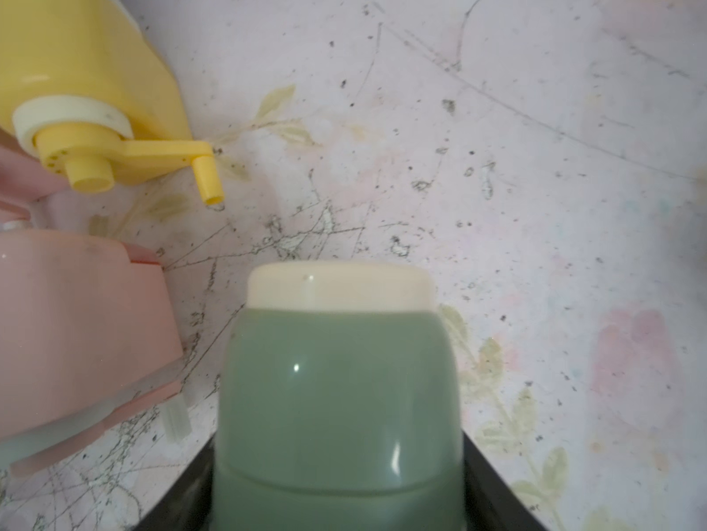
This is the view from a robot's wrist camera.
The camera's distance to the point at (318, 112) comes out to 180 mm.
The vector from the point at (593, 481) to the point at (648, 105) has a length of 214 mm.
Going straight from the point at (186, 422) to the point at (517, 213) covers 225 mm.
The distance from the point at (665, 375) to the point at (336, 62) is 262 mm.
The z-distance from the camera to the point at (336, 62) is 182 mm.
For the point at (648, 105) versus the point at (186, 422), the deeper object is the point at (648, 105).
From where the picture was taken, the point at (665, 375) is about 185 mm away.
